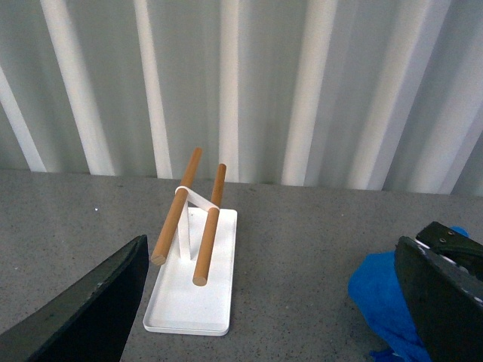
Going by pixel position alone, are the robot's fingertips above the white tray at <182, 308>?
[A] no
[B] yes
B
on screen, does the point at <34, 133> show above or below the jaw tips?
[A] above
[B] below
A
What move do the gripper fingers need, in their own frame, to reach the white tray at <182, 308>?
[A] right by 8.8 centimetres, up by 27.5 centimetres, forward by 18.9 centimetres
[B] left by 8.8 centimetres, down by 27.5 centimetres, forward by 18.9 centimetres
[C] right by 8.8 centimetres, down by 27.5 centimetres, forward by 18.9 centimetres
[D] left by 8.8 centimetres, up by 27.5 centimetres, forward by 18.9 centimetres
B
